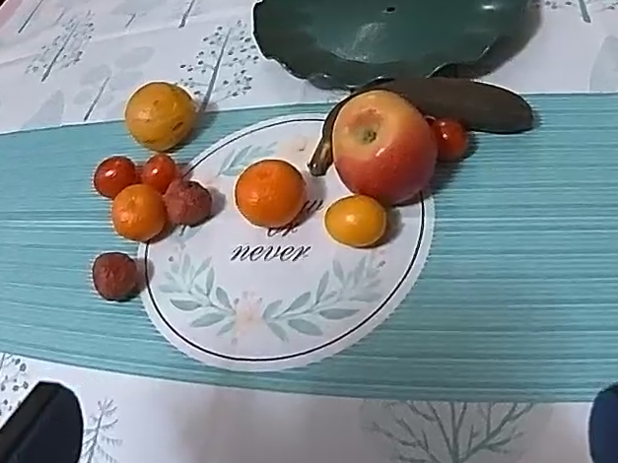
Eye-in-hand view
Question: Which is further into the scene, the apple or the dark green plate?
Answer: the dark green plate

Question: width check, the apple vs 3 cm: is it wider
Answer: yes

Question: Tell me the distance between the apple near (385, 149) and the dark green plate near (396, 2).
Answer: I get 22.1 cm.

